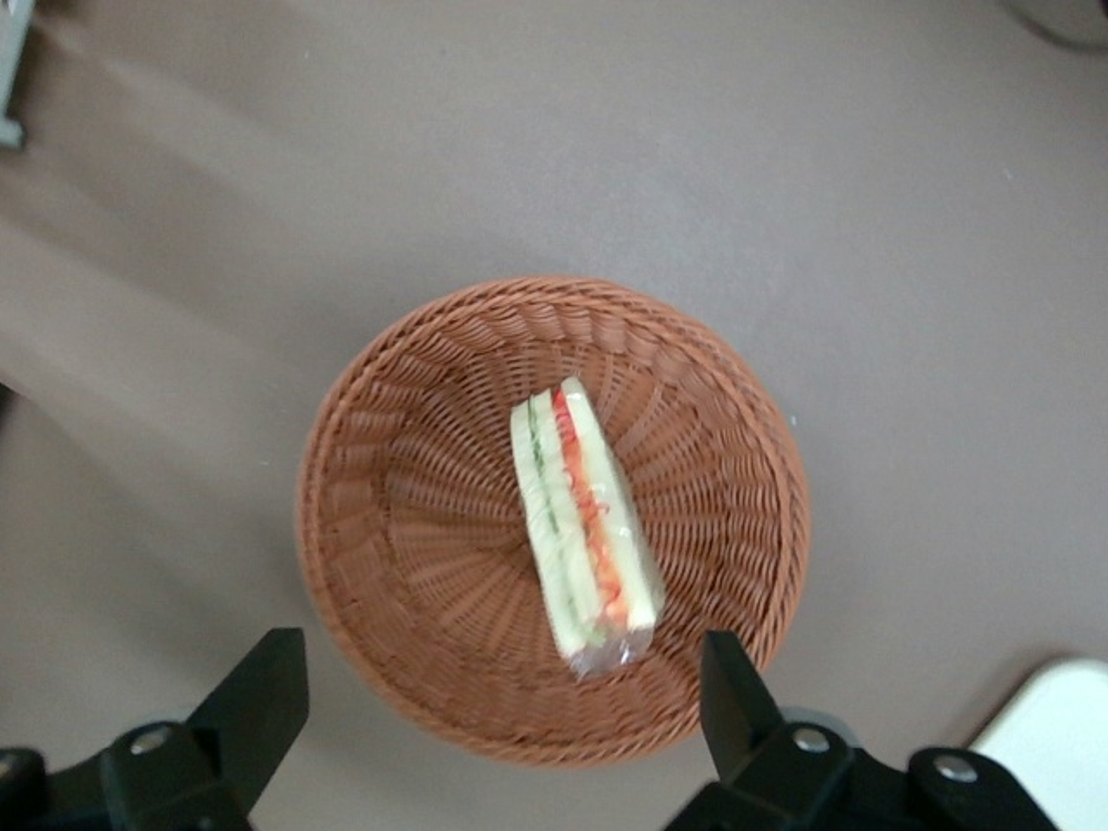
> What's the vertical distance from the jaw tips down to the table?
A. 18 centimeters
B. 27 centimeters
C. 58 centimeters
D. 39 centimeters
B
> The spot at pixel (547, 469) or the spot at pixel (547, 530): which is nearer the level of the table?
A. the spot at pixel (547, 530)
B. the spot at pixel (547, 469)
B
